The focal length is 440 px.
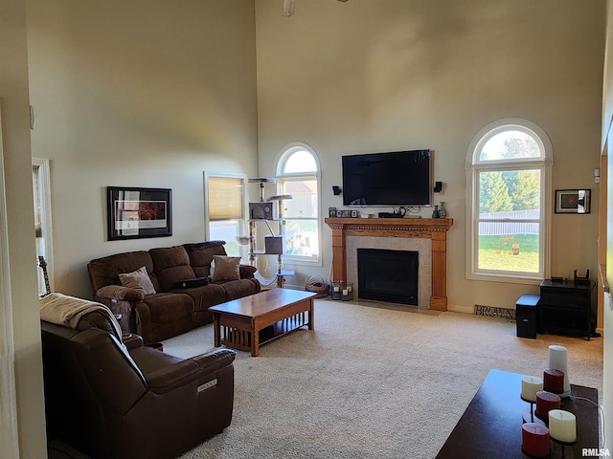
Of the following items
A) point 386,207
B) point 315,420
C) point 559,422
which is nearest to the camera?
point 559,422

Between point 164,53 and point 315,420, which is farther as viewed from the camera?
point 164,53

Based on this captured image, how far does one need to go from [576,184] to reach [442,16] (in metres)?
2.91

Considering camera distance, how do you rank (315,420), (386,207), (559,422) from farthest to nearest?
(386,207), (315,420), (559,422)

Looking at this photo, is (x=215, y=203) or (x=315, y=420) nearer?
(x=315, y=420)

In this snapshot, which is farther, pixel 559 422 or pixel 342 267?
pixel 342 267

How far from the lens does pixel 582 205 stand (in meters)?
5.36

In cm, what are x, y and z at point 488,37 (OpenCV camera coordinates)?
(242, -256, 590)

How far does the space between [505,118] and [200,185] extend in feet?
14.9

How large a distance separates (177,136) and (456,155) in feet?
13.4

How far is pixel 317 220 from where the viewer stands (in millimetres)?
7684

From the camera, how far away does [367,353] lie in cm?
464

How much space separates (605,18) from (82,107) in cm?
615

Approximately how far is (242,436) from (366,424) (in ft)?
2.88

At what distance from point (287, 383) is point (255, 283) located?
2734 millimetres

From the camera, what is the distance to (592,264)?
536 cm

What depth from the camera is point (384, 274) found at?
6984 millimetres

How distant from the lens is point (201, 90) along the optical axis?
7020mm

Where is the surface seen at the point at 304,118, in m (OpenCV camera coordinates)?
(-0.04, -1.93, 7.68)

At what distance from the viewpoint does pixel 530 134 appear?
5.76m

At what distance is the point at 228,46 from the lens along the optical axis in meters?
7.47

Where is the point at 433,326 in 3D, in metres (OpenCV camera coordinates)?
(1.61, 1.23, 5.62)

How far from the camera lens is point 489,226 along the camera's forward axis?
6.09 m
